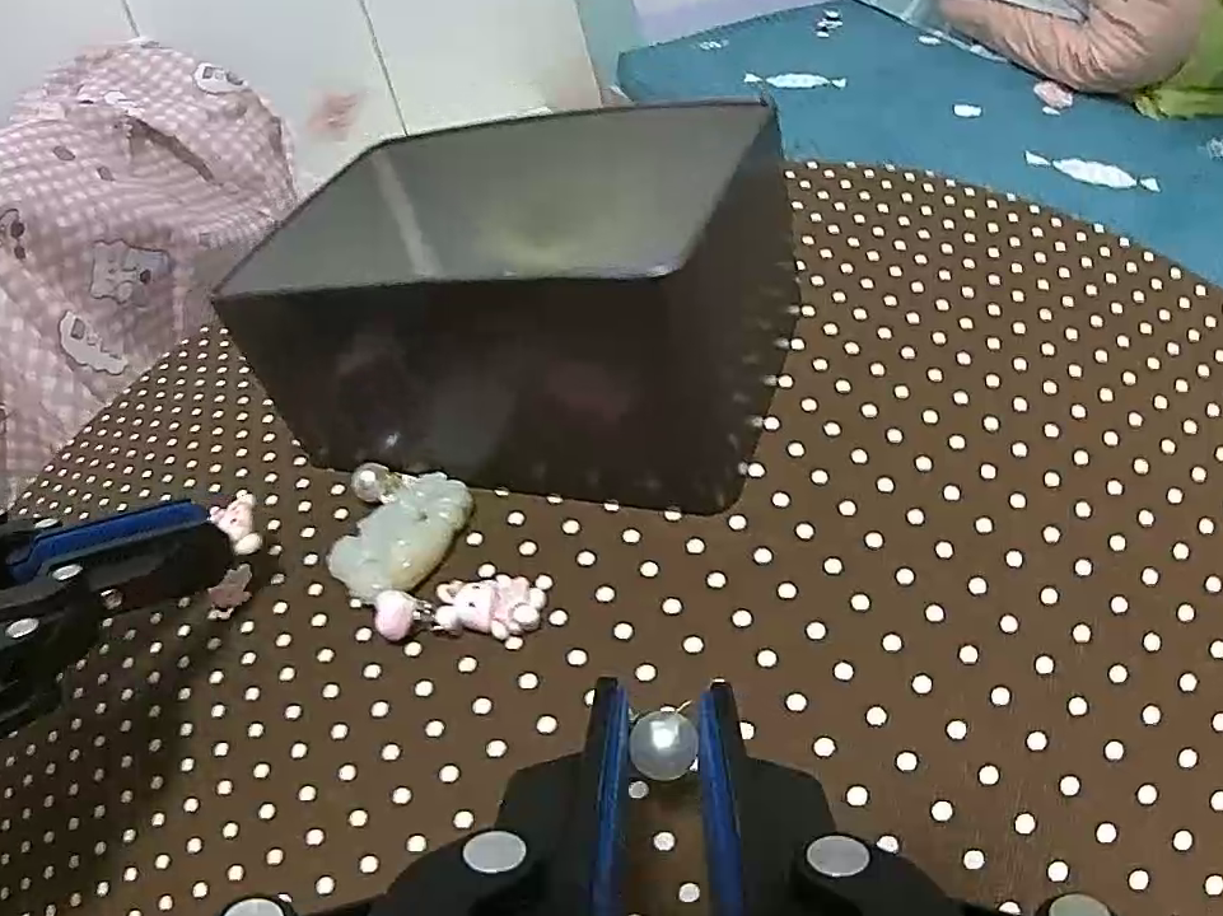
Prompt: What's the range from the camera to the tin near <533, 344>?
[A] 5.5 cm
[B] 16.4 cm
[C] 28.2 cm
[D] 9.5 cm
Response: [B] 16.4 cm

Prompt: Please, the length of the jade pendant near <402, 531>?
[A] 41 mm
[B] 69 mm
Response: [A] 41 mm

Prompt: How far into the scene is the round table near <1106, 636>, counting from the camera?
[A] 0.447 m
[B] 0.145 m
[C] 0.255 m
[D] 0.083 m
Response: [B] 0.145 m

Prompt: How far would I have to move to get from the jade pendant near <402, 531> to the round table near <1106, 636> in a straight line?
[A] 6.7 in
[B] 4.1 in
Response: [A] 6.7 in

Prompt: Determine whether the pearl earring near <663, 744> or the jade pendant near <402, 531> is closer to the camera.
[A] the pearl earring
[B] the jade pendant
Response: [A] the pearl earring

